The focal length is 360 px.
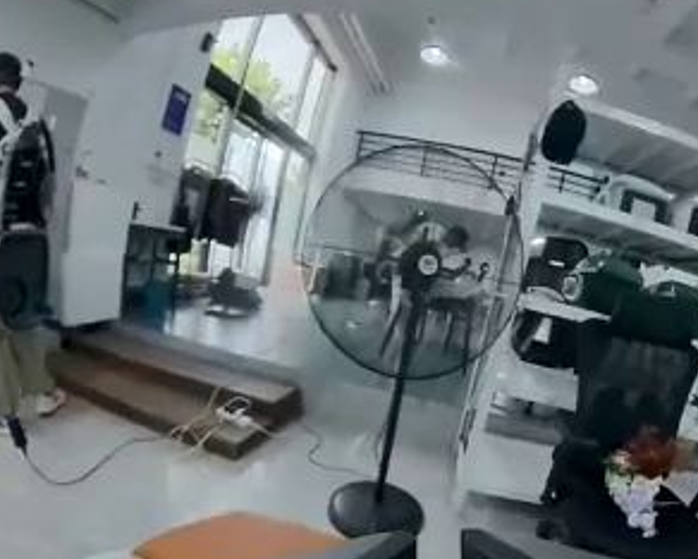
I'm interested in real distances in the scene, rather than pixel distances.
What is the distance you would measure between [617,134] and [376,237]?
119.8 cm

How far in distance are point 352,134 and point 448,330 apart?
7.845 m

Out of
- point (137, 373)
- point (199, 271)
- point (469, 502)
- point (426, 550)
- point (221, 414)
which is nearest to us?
point (426, 550)

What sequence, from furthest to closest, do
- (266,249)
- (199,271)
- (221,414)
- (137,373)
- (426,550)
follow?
1. (266,249)
2. (199,271)
3. (137,373)
4. (221,414)
5. (426,550)

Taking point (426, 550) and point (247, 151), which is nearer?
point (426, 550)

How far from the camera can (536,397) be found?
1.295 m

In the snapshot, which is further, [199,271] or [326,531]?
[199,271]

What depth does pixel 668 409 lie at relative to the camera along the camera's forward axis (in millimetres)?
952

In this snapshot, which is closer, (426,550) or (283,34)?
(426,550)

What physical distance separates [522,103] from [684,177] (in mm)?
7008

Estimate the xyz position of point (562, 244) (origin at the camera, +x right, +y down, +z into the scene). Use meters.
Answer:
(1.269, -0.254, 1.958)

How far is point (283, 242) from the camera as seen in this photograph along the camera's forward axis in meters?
7.045

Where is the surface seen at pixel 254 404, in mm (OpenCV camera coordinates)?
(-557, 694, 2004)

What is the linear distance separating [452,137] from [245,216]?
5.402m

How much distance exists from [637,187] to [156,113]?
404.7 cm

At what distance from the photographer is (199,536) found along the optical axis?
80.6 centimetres

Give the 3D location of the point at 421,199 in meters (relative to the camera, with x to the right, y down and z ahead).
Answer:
(0.239, -0.277, 1.226)

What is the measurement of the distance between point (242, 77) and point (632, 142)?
5.026 m

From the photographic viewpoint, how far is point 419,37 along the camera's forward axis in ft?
20.502

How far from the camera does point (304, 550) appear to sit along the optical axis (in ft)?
2.524

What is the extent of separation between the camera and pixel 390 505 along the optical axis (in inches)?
54.23

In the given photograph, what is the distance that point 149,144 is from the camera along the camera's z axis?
3.532 meters

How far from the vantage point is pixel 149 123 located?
3458 mm
